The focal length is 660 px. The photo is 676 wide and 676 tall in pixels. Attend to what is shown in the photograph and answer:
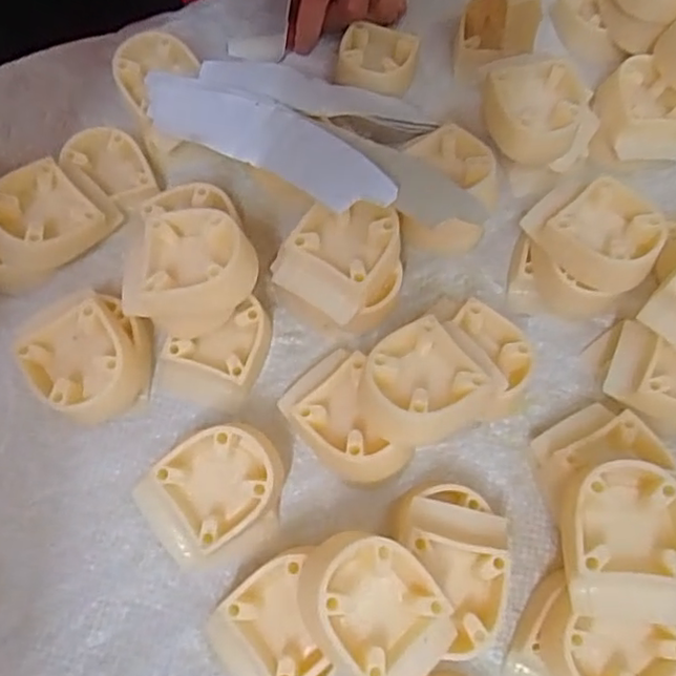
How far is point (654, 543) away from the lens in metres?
0.266

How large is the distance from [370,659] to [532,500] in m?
0.123

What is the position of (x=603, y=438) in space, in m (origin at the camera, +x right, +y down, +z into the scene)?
(0.125, 0.047, 0.310)

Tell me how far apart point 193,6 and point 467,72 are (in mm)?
187

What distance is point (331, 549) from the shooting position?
258mm

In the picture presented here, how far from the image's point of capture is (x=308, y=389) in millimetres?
315

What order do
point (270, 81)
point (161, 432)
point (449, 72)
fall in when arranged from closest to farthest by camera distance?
point (161, 432), point (270, 81), point (449, 72)

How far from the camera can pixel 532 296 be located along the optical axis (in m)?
0.359

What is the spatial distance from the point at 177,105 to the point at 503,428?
0.792 ft

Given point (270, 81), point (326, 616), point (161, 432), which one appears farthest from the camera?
point (270, 81)

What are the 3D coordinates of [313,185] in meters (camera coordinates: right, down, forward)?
(-0.012, -0.072, 0.308)

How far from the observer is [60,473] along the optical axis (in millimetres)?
319

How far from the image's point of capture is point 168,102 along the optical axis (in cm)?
35.3

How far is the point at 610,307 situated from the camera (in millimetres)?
359

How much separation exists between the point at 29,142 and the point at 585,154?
330 mm

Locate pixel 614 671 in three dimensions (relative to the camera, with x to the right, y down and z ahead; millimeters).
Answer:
(112, 135, 267)

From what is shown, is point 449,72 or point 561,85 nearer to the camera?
point 561,85

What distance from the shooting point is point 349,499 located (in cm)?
32.6

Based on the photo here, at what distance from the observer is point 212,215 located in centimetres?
30.5

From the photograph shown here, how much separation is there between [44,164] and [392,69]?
0.679 ft

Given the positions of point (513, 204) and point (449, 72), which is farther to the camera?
point (449, 72)

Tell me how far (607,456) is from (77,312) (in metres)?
0.257

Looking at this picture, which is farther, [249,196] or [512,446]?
[249,196]
